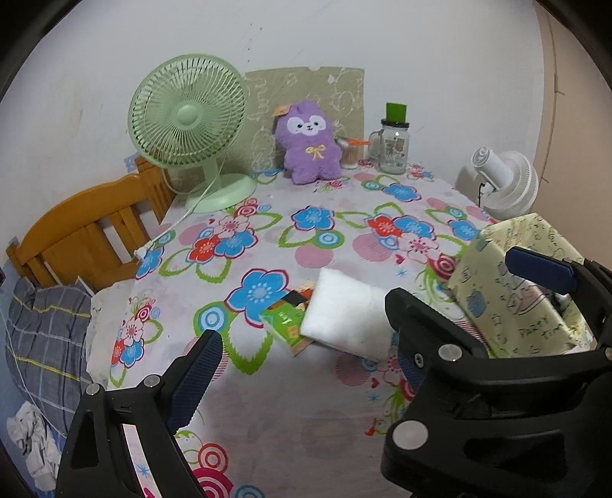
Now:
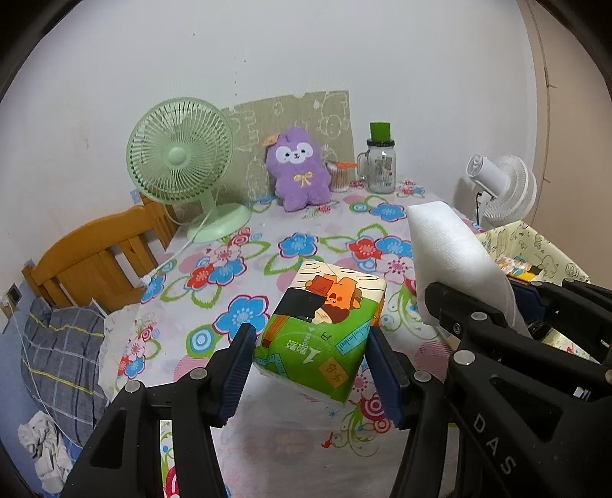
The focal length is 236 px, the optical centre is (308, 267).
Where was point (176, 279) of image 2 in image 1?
[176, 251]
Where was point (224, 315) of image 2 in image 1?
[237, 291]
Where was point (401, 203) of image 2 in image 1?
[413, 185]
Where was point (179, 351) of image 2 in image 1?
[185, 333]
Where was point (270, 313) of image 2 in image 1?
[291, 289]
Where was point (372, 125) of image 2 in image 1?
[388, 105]
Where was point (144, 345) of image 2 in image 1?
[142, 326]
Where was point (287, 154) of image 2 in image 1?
[299, 125]
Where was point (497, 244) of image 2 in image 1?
[517, 232]
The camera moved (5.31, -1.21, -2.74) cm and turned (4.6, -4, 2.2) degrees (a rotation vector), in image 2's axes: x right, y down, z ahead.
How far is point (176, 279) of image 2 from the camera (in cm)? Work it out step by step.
Same point in image 1: (176, 251)
Lens distortion: too large to triangulate
Depth ~ 41.1 cm
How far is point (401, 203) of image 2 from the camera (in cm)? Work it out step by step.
Same point in image 1: (413, 185)
Lens distortion: too large to triangulate
Depth ~ 52.6 cm
